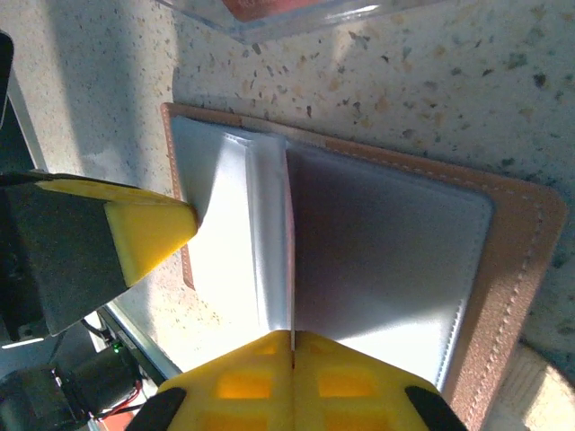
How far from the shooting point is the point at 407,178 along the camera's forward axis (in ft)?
0.28

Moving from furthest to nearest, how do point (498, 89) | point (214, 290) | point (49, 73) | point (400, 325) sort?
point (49, 73)
point (214, 290)
point (400, 325)
point (498, 89)

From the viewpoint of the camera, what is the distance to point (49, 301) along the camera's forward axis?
0.433 ft

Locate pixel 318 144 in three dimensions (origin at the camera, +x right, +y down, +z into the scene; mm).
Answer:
(9, -23, 107)

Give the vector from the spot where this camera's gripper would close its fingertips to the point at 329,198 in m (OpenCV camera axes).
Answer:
(0.011, -0.041, 0.013)

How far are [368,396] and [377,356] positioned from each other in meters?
0.05

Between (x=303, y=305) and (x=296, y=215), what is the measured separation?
1.44 inches

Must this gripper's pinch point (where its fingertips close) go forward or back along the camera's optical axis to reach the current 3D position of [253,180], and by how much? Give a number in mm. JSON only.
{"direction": "forward", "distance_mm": 29}

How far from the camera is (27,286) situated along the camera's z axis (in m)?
0.13

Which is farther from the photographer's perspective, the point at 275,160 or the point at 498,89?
the point at 275,160

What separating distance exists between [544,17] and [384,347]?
0.298 ft

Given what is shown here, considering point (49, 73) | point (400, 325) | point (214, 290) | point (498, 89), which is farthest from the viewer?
point (49, 73)

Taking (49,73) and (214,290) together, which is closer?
(214,290)

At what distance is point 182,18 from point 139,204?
2.98 inches

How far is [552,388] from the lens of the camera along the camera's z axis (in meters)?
0.08

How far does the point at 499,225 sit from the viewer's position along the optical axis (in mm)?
75

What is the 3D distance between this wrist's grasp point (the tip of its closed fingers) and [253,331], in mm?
75

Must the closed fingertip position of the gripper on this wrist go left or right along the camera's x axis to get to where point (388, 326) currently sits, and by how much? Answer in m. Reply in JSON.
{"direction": "right", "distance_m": 0.028}

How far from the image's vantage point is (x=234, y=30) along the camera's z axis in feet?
0.39

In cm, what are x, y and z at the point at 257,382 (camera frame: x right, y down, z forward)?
(-0.6, 3.3, 7.1)

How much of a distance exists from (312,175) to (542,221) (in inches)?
2.35

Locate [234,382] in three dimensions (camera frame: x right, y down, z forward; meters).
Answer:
(-0.011, 0.033, 0.071)

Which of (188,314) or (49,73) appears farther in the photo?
(49,73)

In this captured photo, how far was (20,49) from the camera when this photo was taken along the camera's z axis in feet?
1.13

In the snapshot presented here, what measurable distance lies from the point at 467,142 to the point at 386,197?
0.02 m

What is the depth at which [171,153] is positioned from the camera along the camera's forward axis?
17.3 cm

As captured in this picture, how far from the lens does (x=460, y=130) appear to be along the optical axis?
0.259 ft
